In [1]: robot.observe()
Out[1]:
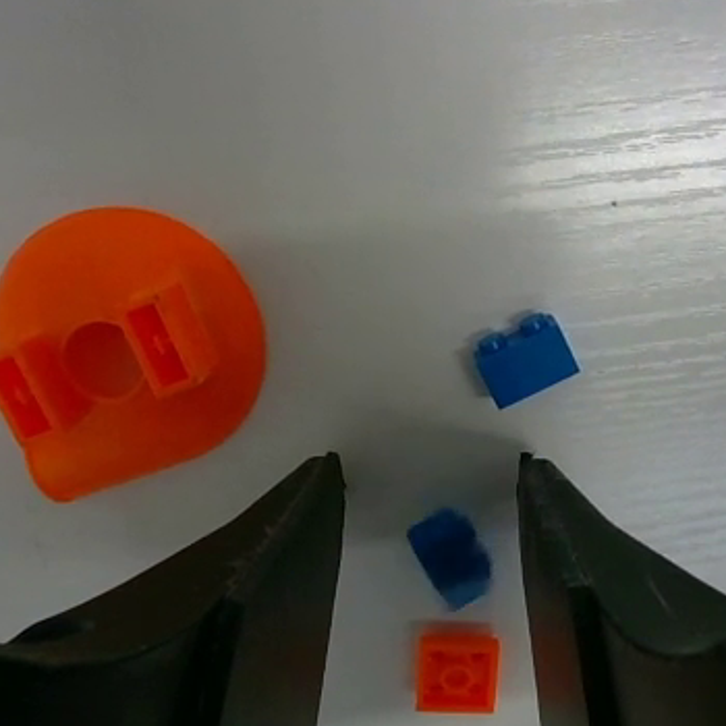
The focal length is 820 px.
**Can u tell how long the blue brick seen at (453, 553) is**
1.8 cm end to end.

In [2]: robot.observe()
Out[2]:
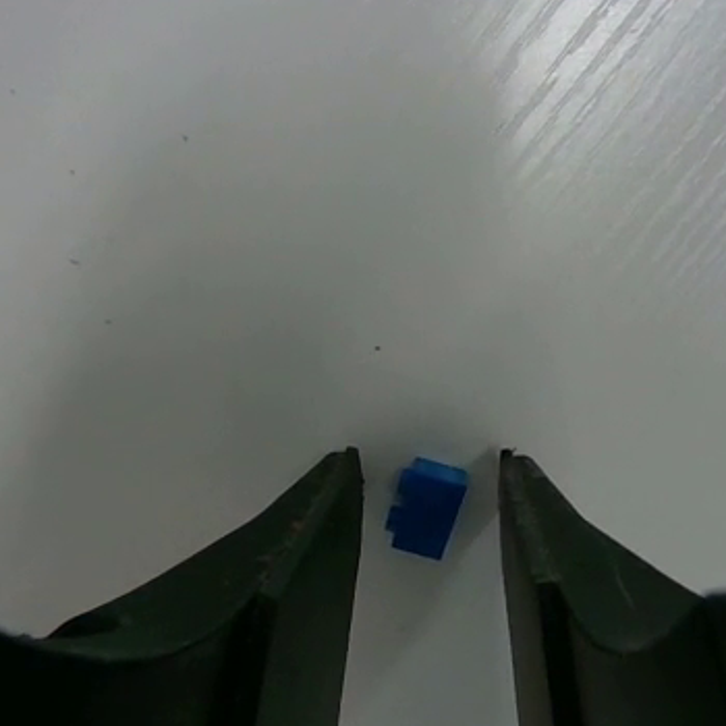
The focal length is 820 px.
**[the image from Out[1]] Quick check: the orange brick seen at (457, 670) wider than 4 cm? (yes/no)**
no

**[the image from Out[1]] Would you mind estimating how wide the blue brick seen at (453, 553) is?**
Something like 1.2 cm.

